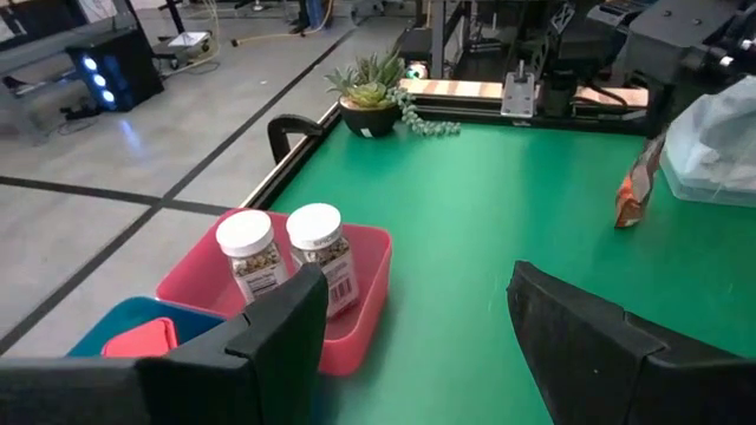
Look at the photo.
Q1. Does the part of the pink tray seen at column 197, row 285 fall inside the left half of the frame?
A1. Yes.

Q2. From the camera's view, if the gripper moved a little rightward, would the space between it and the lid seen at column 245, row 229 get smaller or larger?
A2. Larger.

